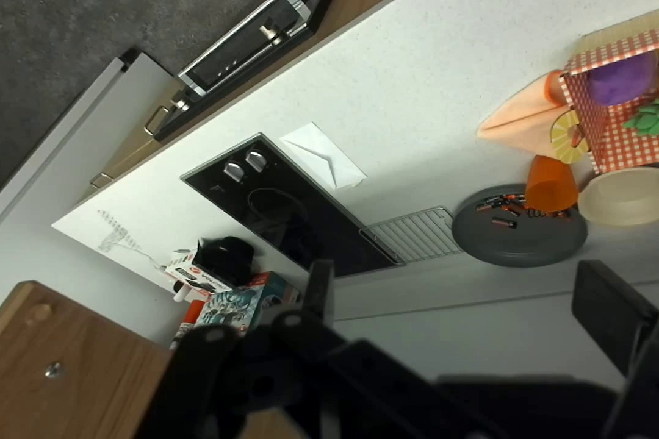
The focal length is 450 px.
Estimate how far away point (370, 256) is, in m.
1.135
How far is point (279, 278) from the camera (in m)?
1.362
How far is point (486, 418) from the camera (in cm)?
7.7
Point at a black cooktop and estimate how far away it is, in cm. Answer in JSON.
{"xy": [252, 182], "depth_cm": 99.4}
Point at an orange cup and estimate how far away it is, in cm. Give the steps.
Pixel: (550, 189)
Endpoints: (527, 179), (577, 191)
Size in the image = sqrt((577 - 527)^2 + (191 - 179)^2) = 51 px
Real size: about 7.9 cm
Distance = focal length * real size / size in the image = 450 * 7.9 / 51 = 69.7 cm
